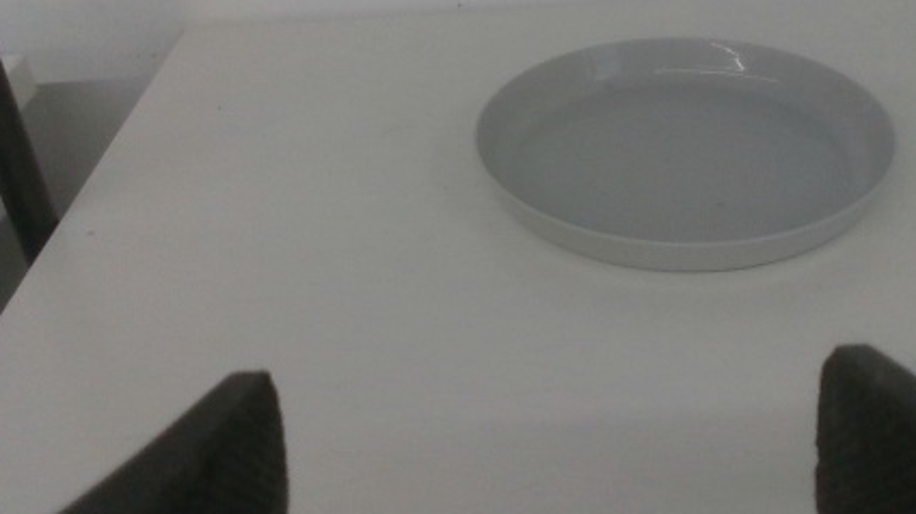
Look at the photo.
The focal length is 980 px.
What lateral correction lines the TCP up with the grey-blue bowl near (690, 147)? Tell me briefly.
Maybe 74 mm right.
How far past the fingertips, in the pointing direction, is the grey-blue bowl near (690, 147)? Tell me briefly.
Roughly 341 mm.
